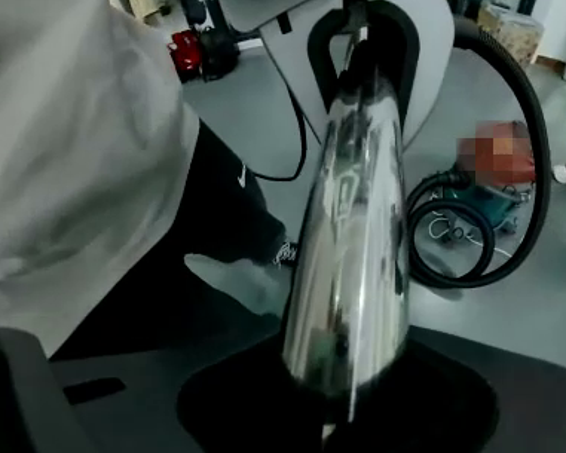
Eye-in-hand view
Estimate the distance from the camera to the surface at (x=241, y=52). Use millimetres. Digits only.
2209

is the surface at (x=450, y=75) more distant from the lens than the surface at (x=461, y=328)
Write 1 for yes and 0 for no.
1

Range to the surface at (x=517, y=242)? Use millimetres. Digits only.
658

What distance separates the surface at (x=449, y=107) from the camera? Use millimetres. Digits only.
1120

